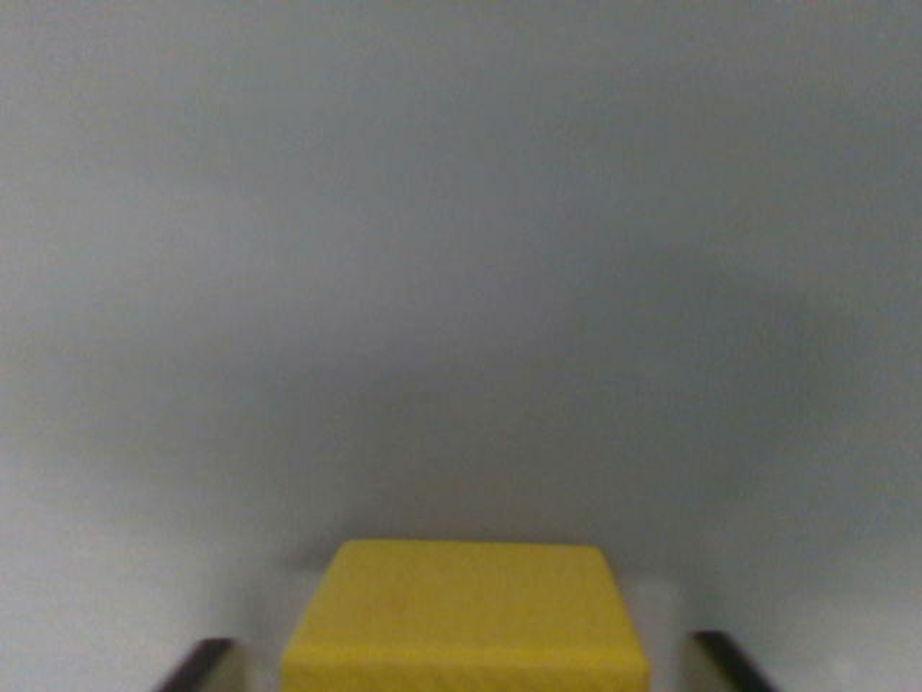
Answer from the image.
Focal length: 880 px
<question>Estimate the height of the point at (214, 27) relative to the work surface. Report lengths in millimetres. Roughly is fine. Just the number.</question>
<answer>0</answer>
